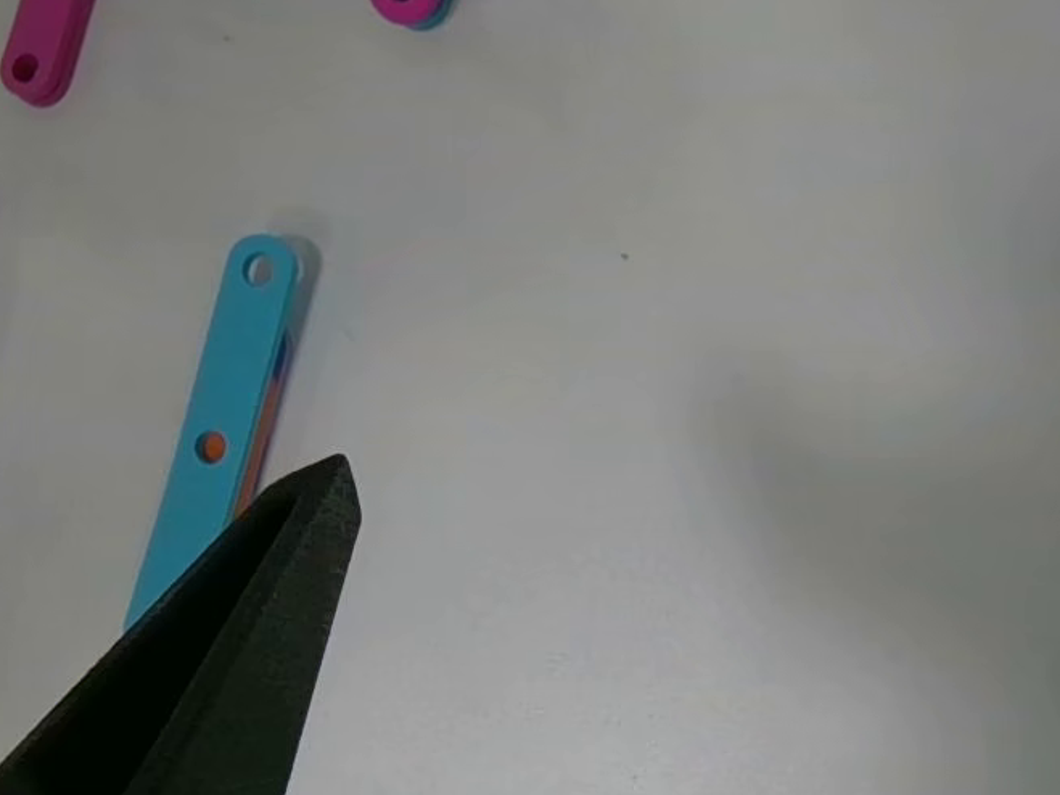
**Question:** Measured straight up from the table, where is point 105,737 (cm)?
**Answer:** roughly 19.3 centimeters

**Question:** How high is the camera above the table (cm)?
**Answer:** roughly 26.9 centimeters

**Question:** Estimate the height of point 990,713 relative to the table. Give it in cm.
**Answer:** roughly 0.0 centimeters

